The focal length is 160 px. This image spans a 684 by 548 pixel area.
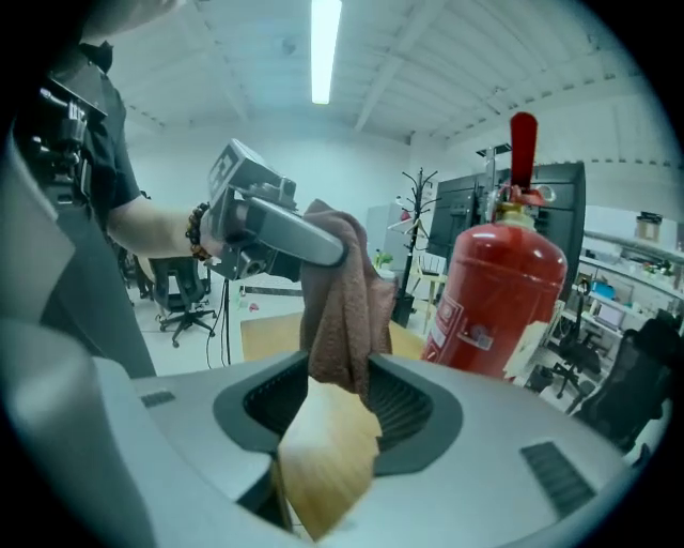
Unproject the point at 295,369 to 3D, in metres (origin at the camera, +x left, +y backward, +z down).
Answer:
(0.025, -0.082, 0.056)

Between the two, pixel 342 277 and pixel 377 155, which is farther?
pixel 377 155

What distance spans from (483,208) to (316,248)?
1.194 metres

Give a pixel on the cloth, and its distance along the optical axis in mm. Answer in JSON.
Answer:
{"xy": [343, 309], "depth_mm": 114}

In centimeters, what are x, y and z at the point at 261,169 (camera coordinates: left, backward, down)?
(8.2, -14.2, -10.7)

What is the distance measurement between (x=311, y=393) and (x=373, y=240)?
6.651 feet

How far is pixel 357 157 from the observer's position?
2.121 meters

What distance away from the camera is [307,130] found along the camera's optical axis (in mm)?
1909

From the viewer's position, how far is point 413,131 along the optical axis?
197.4 cm

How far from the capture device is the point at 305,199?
7.160 feet

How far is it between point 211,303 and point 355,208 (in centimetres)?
254.3

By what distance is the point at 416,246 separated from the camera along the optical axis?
1.362 m

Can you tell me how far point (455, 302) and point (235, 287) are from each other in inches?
118.64

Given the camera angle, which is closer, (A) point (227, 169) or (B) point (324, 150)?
(A) point (227, 169)

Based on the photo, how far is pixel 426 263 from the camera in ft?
6.711

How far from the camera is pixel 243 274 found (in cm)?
16.9

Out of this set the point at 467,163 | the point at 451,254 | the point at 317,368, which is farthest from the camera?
the point at 467,163

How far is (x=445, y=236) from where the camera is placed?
120.8 cm
